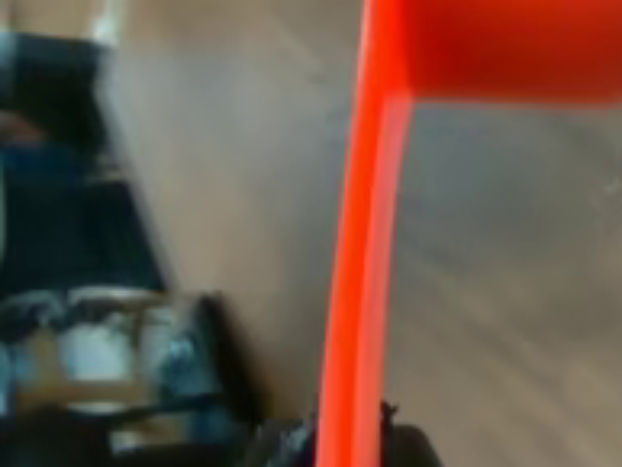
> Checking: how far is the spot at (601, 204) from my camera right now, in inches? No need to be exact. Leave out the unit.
15
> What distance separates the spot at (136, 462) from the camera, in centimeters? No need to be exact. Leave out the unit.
58
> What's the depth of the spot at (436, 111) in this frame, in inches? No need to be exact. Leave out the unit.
19
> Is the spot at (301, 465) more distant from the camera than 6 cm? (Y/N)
Y
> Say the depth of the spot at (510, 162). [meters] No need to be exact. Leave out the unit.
0.43
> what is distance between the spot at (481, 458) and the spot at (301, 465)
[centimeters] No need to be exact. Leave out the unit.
38
